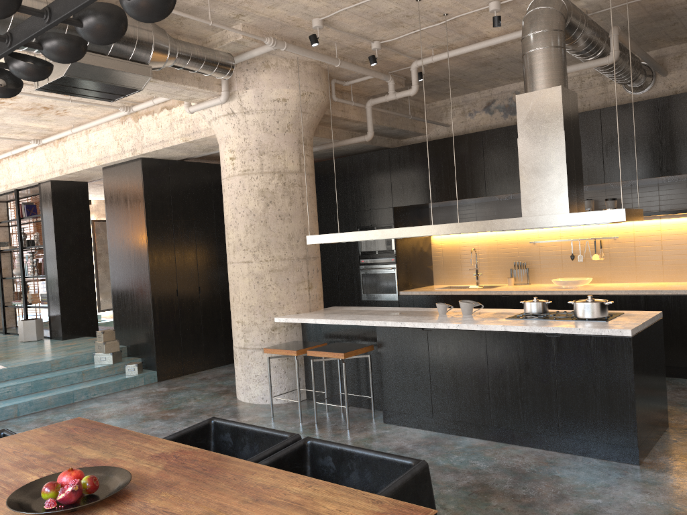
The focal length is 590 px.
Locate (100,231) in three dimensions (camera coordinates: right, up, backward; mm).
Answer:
(-6722, 732, -16445)

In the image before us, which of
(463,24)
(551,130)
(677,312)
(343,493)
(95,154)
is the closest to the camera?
(343,493)

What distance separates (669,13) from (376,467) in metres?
5.78

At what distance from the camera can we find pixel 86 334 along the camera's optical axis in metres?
9.81

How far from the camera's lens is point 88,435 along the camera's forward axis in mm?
3101

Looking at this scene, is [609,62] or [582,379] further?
[609,62]

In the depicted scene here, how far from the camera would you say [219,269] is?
887 centimetres

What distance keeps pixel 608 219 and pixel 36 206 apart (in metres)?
10.3

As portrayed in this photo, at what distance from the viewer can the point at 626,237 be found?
7.57m

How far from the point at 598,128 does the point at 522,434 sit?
3.85 meters

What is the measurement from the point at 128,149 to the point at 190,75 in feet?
8.03

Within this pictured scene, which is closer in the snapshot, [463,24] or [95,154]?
[463,24]

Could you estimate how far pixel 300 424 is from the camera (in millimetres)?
5636

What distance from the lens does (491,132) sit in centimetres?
757

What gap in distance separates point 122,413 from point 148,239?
2450 millimetres

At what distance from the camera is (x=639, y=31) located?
6524 mm

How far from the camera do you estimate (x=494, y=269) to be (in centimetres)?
873

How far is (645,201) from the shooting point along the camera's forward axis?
7.41 meters

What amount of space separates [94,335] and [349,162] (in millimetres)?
5133

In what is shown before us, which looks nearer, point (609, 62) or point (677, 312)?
point (609, 62)

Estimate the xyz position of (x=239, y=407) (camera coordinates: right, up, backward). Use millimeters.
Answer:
(-1115, -1613, -6401)

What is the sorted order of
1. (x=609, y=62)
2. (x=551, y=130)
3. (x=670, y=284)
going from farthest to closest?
(x=670, y=284), (x=609, y=62), (x=551, y=130)

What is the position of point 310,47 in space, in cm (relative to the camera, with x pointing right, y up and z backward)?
(-35, 222, -629)
